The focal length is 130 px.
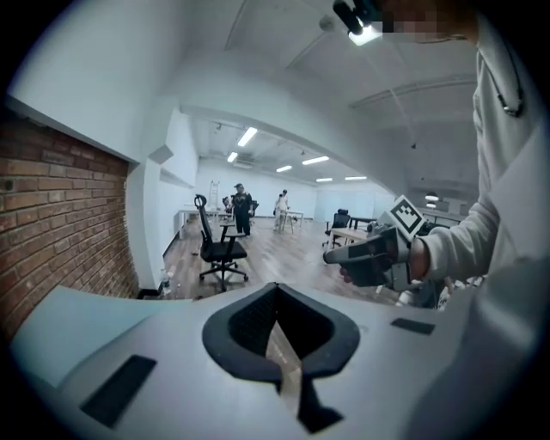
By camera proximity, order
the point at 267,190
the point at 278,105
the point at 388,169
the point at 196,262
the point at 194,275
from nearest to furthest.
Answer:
the point at 278,105 → the point at 194,275 → the point at 196,262 → the point at 388,169 → the point at 267,190

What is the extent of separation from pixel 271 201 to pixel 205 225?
16.645 ft

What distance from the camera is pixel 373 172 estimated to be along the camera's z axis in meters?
2.828

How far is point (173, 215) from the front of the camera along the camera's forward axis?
263.7 centimetres

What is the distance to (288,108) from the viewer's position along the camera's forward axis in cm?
152.0

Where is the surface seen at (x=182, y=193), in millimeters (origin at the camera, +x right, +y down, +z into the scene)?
(-2874, -803, 3567)

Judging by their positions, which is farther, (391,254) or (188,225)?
(188,225)

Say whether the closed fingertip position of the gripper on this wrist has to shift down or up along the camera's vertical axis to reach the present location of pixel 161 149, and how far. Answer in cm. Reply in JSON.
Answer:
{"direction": "up", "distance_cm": 73.8}

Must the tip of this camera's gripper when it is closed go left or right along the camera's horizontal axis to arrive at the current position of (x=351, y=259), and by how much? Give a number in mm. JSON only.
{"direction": "right", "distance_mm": 120}

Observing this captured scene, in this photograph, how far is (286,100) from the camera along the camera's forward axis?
4.849 ft

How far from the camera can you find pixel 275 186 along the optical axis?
622.6cm

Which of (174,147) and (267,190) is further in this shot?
(267,190)

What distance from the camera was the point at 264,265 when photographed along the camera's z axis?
7.554 feet

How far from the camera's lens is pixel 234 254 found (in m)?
1.576

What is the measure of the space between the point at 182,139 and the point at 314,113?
2.661m

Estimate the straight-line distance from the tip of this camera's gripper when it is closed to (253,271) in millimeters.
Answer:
2143

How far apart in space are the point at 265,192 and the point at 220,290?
5.334 m

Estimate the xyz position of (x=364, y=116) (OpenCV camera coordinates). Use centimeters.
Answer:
(215.6, -244.6, 222.3)

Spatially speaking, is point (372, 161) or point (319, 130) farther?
point (372, 161)

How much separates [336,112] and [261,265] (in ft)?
10.624

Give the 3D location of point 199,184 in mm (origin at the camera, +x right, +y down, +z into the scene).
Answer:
(-3658, -1727, 5803)

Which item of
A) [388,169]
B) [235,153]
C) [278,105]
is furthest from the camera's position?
[235,153]

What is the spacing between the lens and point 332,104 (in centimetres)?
183.3

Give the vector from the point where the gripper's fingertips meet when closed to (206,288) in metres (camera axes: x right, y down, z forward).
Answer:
(-0.876, 0.842, 1.345)

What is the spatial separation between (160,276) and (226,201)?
17.115ft

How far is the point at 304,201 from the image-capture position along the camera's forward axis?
6014mm

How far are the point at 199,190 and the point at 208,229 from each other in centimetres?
547.4
